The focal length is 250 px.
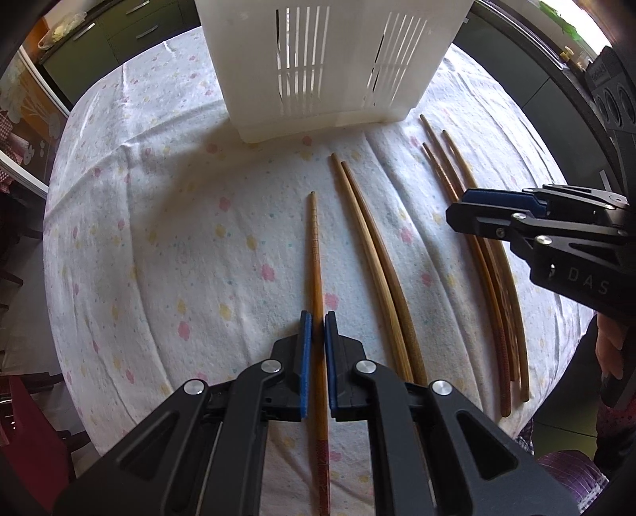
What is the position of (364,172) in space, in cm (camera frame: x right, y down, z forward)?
(3.1, -5.7, 15.0)

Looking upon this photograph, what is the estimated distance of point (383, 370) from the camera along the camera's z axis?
0.249 feet

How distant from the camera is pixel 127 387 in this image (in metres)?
0.109

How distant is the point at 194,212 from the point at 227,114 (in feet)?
0.273

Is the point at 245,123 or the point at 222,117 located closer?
the point at 245,123

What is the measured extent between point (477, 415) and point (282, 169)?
0.157 metres

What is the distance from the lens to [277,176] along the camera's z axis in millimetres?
144

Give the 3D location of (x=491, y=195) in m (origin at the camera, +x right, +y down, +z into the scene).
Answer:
(0.111, -0.041, 0.122)

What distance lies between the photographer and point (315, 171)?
147 mm

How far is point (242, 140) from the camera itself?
14.9 cm

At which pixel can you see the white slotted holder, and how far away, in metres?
(329, 63), 0.096 metres

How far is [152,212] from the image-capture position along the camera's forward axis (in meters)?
0.135

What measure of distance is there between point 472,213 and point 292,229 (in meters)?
0.104

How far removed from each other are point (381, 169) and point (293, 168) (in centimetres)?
5.7

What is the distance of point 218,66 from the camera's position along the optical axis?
0.267 ft

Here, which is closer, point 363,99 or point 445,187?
point 363,99

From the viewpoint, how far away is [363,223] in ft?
0.454

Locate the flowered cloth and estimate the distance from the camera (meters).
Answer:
(167, 246), 0.131 meters
